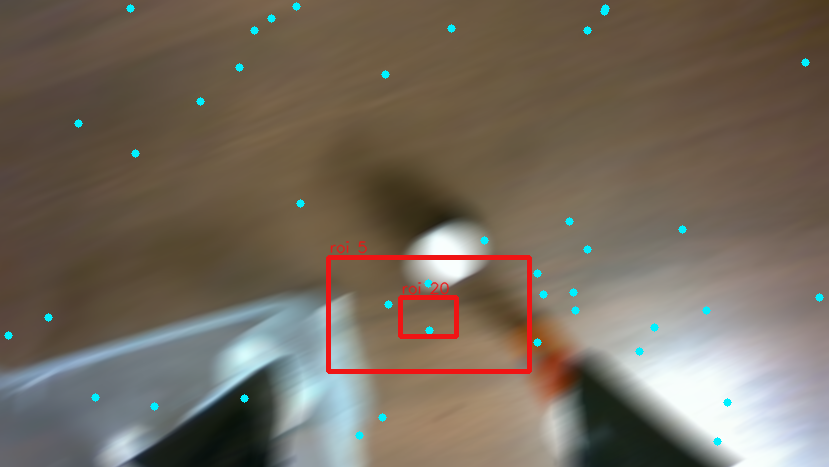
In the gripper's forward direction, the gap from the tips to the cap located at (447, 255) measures twelve centimetres.
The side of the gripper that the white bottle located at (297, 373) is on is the left.
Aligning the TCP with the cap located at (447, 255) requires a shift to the right.
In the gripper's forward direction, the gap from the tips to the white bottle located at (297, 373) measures twelve centimetres.
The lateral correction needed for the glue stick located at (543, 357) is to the right.
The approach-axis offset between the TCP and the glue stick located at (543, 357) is thirteen centimetres.
